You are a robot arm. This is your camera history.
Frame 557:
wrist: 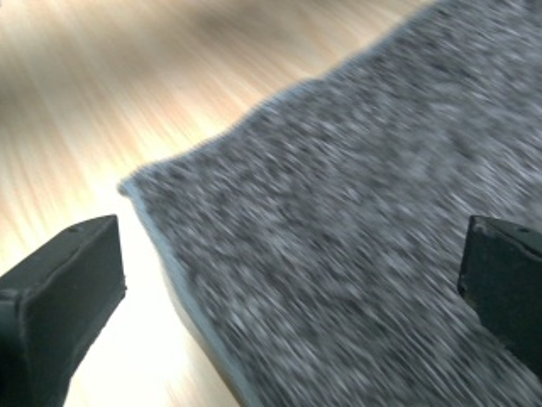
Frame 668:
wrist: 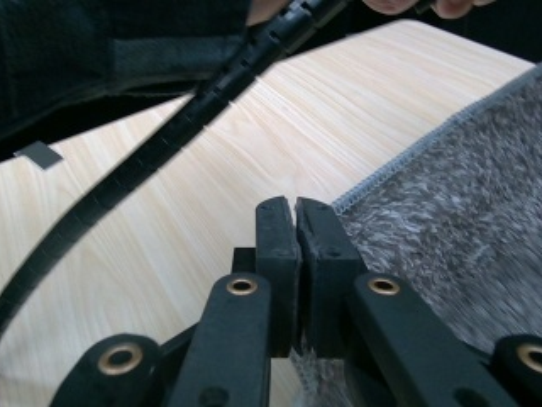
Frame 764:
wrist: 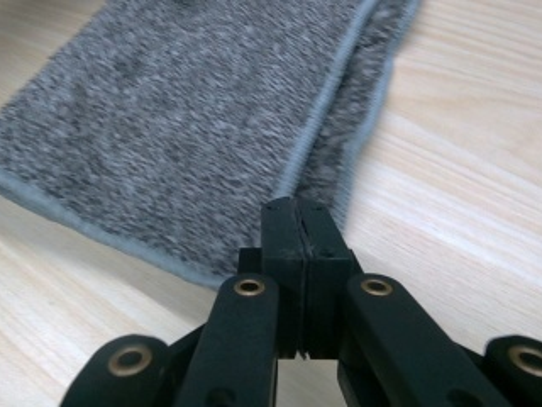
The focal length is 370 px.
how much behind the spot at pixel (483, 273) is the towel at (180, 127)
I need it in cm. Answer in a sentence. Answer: The towel at (180, 127) is 2.6 centimeters farther back.
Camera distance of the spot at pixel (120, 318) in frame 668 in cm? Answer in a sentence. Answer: It's about 23.3 centimeters away.
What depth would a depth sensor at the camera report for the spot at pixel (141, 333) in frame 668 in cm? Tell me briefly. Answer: Close to 22.5 centimeters.
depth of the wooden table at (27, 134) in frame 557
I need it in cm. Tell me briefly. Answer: Around 17.9 centimeters.
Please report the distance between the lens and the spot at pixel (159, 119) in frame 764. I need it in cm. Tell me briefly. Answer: Estimated at 15.8 centimeters.
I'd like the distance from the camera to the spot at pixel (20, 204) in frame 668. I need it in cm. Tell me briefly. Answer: About 30.6 centimeters.
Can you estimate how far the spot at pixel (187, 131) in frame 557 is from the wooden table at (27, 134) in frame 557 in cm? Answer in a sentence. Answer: The distance is about 8.2 centimeters.
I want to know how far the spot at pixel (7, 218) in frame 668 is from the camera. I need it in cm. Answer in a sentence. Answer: Its depth is about 29.5 centimeters.
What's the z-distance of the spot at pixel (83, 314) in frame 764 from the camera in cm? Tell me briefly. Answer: Somewhere near 12.6 centimeters.
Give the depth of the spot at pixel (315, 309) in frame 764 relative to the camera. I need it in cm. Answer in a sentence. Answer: The spot at pixel (315, 309) in frame 764 sits about 7.7 centimeters away.
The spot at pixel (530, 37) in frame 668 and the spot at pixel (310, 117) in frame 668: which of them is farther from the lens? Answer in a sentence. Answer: The spot at pixel (530, 37) in frame 668 lies farther out.
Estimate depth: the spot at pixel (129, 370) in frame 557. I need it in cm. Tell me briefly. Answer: Maybe 12.5 centimeters.
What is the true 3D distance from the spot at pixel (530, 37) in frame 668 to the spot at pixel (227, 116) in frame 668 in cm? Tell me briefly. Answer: Around 163.3 centimeters.
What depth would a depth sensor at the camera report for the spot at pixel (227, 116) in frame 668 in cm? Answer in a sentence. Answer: The depth is 39.0 centimeters.
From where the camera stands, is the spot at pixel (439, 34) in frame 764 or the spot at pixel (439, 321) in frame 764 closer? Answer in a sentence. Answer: That's the spot at pixel (439, 321) in frame 764.
